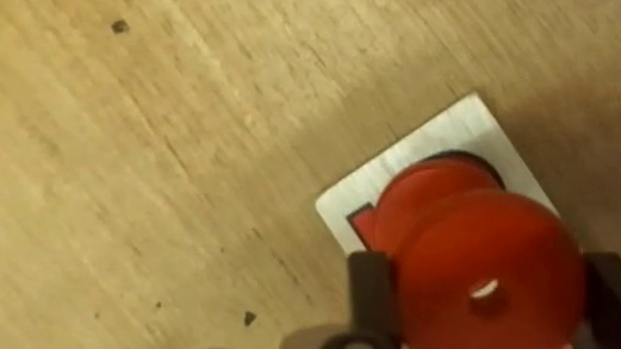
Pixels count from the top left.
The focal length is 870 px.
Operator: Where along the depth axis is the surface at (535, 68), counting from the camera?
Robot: About 9.3 inches.
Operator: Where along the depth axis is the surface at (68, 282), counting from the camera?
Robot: About 10.6 inches.
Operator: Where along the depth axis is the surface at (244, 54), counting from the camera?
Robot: About 9.8 inches.
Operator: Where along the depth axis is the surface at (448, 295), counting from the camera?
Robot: About 6.3 inches.
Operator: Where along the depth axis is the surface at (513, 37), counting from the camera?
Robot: About 9.3 inches.
